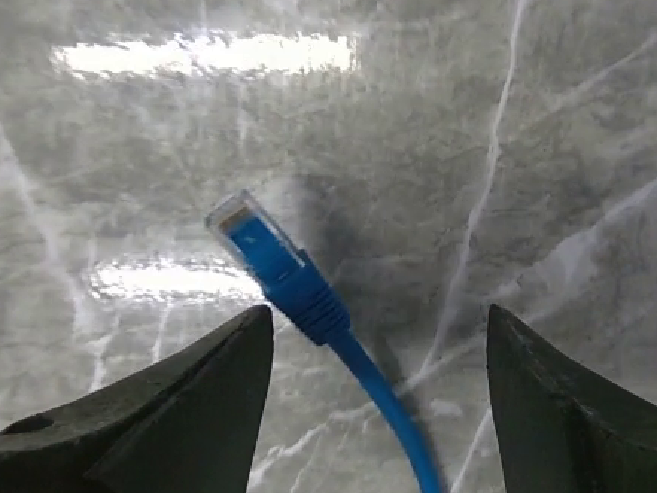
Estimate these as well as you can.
The spot at pixel (119, 484) lies at roughly 7.2 cm from the camera.
As far as I can tell, the spot at pixel (340, 338) is 15.1 cm from the camera.
In this image, the depth of the spot at pixel (149, 392) is roughly 9.4 cm.
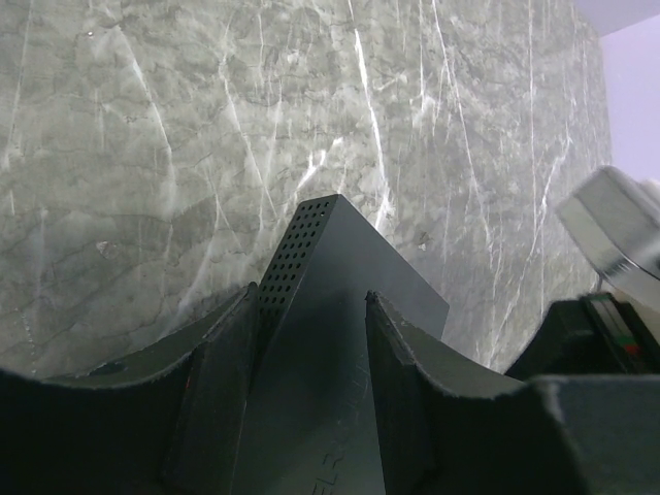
The spot at pixel (309, 294) lies at roughly 15.3 cm from the camera.
As far as I can tell, the spot at pixel (500, 73) is 35.6 cm from the camera.
In this image, the depth of the spot at pixel (333, 438) is roughly 15.6 cm.
